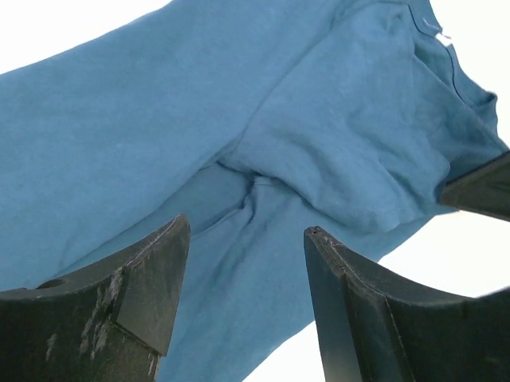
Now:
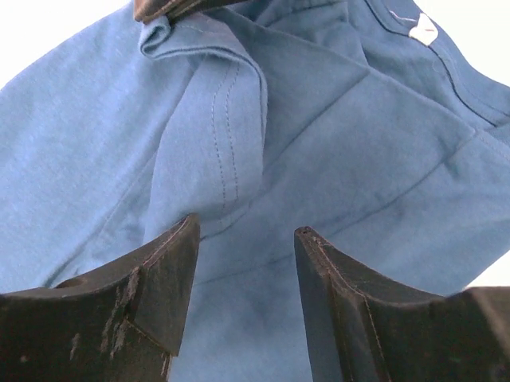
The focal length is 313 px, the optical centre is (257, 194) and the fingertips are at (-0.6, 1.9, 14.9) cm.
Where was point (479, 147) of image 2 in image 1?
[466, 116]
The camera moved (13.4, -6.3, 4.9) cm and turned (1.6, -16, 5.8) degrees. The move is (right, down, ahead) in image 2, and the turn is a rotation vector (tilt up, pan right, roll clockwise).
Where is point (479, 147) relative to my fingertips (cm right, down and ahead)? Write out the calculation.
In image 1: (466, 116)
Lens distortion: small
Without the rotation = (466, 116) rotated by (-1.6, 16, -5.8) degrees = (611, 74)
Shift in x = 611 − 479 = 132 px
Pixels from centre = 611 − 257 = 354 px
Depth = (focal length × move right − pixels from centre × move ahead) ÷ shift = (313 × 13.4 − 354 × 4.9) ÷ 132 = (4194.2 − 1734.6) ÷ 132 = 2459.6 ÷ 132 = 18.6 cm
Right of the camera ≈ 13.4 cm
Down from the camera ≈ -2.8 cm
From the fingertips = (right, down, depth) − fingertips = (13.4, -2.8, 18.6) − (-0.6, 1.9, 14.9) = (14.0, -4.7, 3.7) cm
Between the fingers? no
